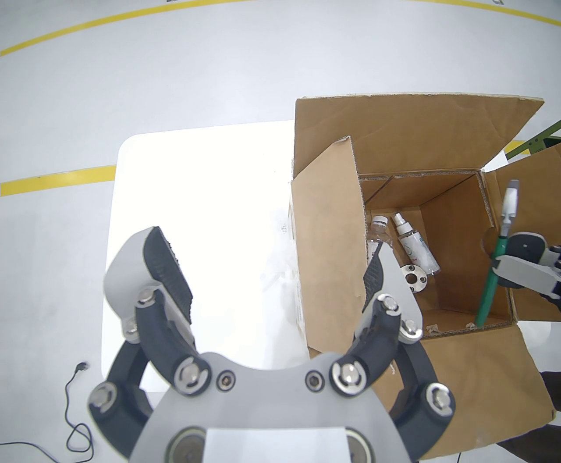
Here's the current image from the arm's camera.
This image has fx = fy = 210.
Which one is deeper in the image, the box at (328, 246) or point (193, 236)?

Point (193, 236).

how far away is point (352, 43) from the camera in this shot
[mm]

Approximately 1379 millimetres.

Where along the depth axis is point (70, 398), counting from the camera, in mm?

Approximately 895 millimetres.

